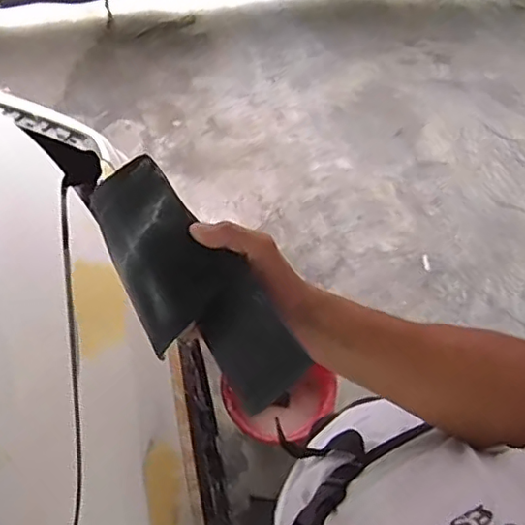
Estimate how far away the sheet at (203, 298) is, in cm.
43.0
